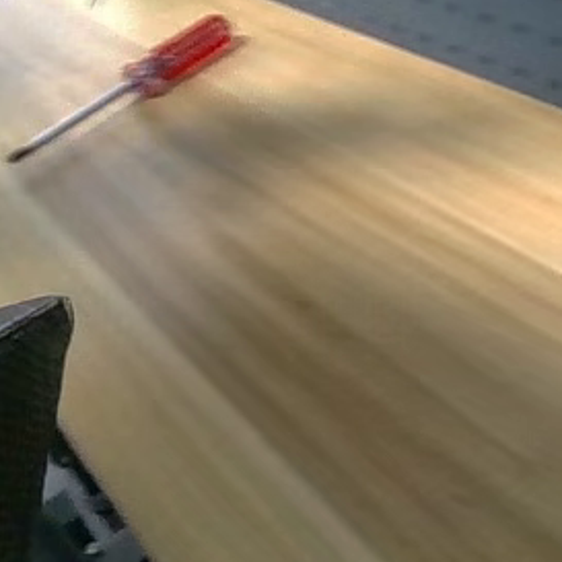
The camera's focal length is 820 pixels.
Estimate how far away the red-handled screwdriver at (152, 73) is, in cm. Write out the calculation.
Physical size ≈ 16.7 cm
Edge pixels: (15, 161), (229, 26)
Apparent size = √((229 − 15)² + (161 − 26)²) = 253 px
Depth = focal length × physical size ÷ apparent size = 820 × 16.7 ÷ 253 = 54.1 cm
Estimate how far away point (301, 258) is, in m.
0.37
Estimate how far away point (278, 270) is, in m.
0.36
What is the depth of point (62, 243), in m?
0.42
